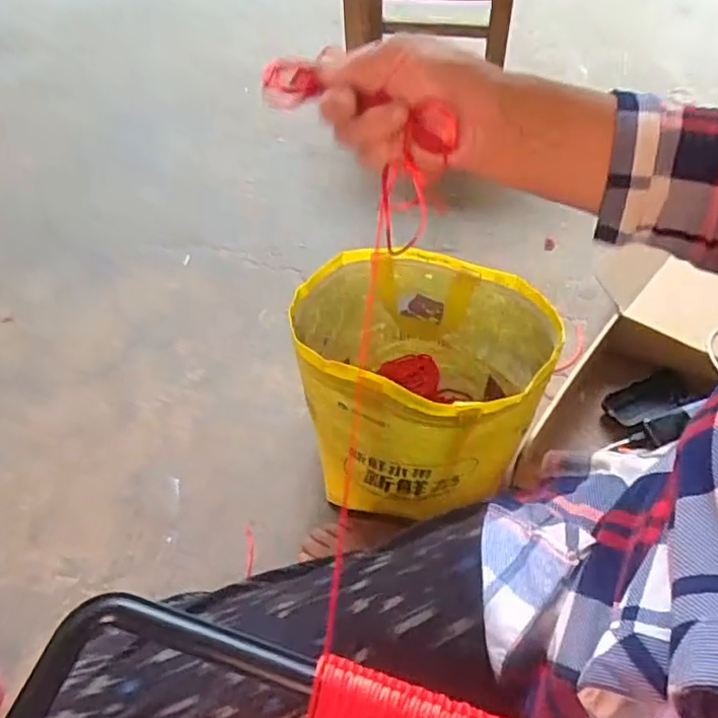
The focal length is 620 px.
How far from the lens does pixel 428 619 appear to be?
0.32 metres

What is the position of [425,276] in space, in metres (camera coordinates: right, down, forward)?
(0.076, -0.094, 0.704)

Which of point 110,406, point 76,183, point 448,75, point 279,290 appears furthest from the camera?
point 76,183

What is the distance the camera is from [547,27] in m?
1.28

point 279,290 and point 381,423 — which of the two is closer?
point 381,423

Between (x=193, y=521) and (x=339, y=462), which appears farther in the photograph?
(x=193, y=521)

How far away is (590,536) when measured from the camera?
32.0 cm

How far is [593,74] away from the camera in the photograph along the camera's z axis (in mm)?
1362

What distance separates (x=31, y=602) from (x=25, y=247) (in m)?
0.62

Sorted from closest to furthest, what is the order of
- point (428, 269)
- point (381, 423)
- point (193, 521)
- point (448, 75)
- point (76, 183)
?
point (448, 75) < point (381, 423) < point (428, 269) < point (193, 521) < point (76, 183)

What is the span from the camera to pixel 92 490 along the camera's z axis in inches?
31.74

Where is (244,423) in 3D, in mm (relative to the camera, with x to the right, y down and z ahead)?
(-154, 87, 836)

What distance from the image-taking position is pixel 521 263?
0.98 m

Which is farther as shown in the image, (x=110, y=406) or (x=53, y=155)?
(x=53, y=155)

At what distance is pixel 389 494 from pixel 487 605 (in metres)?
0.37

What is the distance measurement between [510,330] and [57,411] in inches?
25.04

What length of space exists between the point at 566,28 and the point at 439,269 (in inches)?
35.62

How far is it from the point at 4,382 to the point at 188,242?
360 mm

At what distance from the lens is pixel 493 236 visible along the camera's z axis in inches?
38.19

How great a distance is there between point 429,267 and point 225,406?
1.168 feet

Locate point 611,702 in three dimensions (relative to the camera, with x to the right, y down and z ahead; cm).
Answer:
(10.6, 14.4, 26.0)

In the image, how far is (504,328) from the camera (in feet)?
2.30

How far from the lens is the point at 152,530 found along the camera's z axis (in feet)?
2.54
